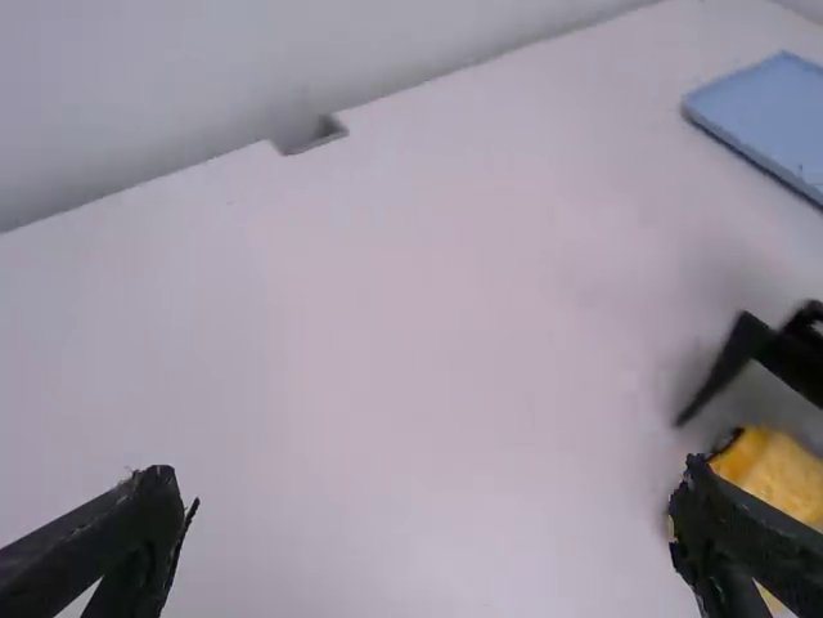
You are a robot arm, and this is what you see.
Estimate the left/right move needed to align the gripper with the taxi at (779, 477).
A) left 190 mm B) right 190 mm
-> B) right 190 mm
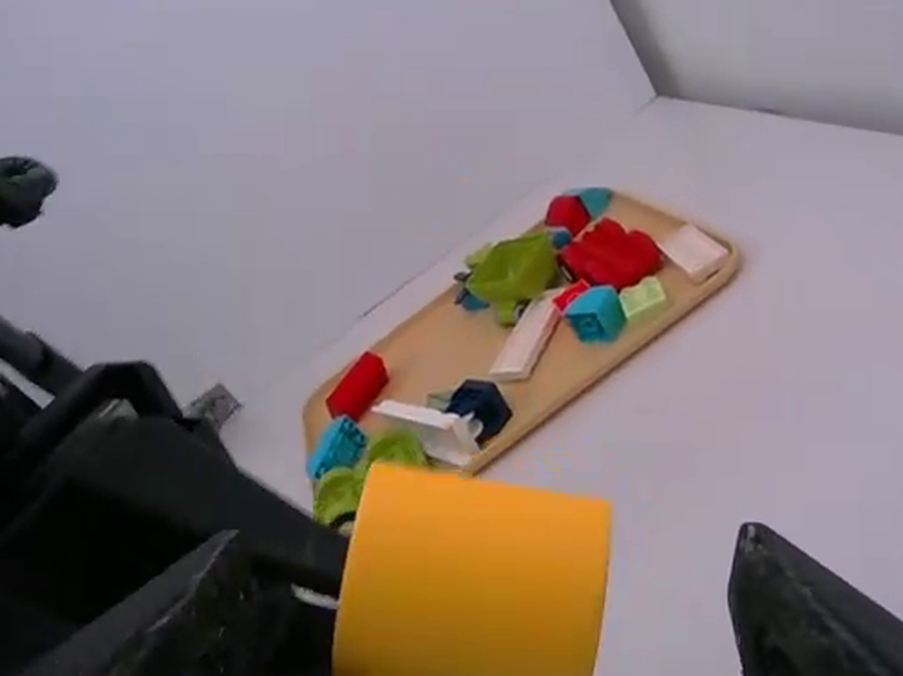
Estimate the left/right move needed to align the gripper with the yellow block at (471, 581). Report lengths in mm. No need to be exact.
-> Left 3 mm.
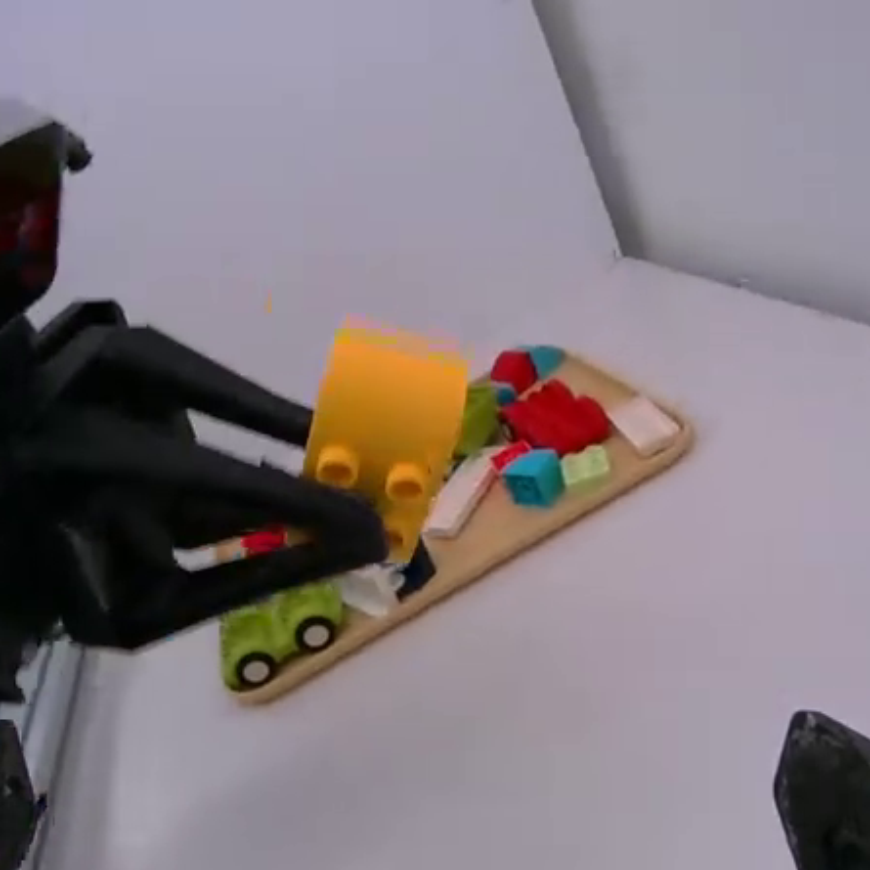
Estimate the left/right move needed to align the gripper with the block at (388, 419). Report lengths in mm. No need to be exact.
-> Left 4 mm.
